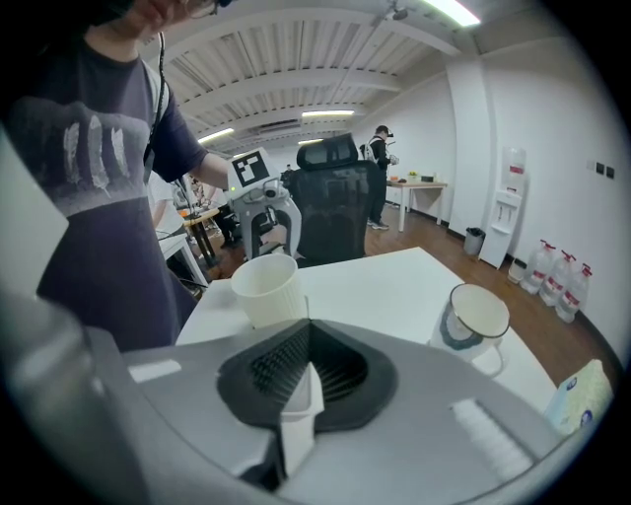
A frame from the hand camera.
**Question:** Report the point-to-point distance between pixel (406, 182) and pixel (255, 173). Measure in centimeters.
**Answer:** 240.9 cm

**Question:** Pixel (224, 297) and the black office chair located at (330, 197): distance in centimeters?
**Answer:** 58.7 cm

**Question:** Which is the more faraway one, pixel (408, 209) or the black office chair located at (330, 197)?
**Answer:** Pixel (408, 209)

